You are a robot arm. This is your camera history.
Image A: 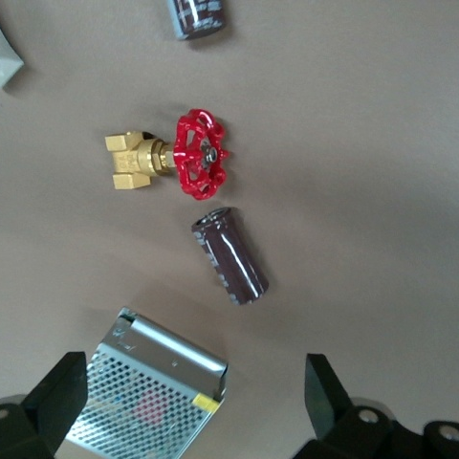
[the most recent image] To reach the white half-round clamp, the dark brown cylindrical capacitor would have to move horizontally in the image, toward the left.
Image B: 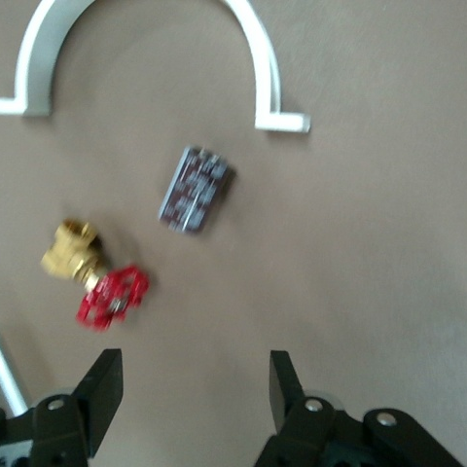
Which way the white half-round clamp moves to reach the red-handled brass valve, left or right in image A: right.
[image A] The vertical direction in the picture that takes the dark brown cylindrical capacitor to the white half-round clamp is up.
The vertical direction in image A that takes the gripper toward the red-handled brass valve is up.
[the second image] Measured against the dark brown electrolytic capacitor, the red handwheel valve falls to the left in the image.
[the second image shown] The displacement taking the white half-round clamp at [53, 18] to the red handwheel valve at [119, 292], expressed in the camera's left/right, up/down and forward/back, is 1.5 inches right, 6.5 inches down and 0.2 inches forward.
